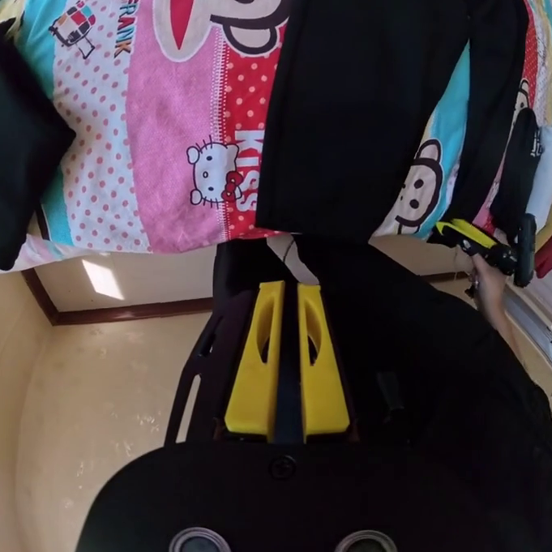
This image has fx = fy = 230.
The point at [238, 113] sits 10 inches from the camera.
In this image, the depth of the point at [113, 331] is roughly 42 inches.
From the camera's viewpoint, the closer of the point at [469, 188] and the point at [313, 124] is the point at [313, 124].
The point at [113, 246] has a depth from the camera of 12 inches.
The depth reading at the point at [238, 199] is 12 inches.
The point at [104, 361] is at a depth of 36 inches.
